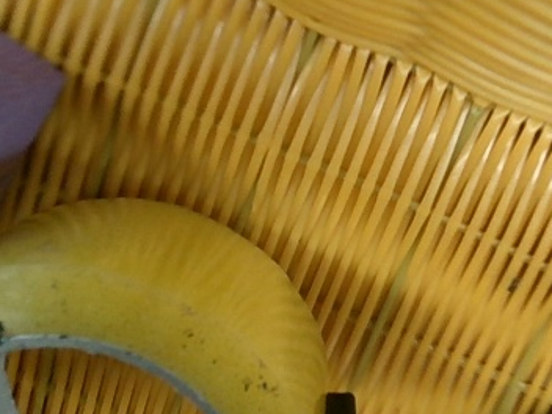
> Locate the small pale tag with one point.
No small pale tag in view, so I can't say.
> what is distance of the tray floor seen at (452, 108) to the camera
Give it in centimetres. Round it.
15 cm
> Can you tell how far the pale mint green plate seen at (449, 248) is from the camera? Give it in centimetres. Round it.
The camera can't see the pale mint green plate from here.
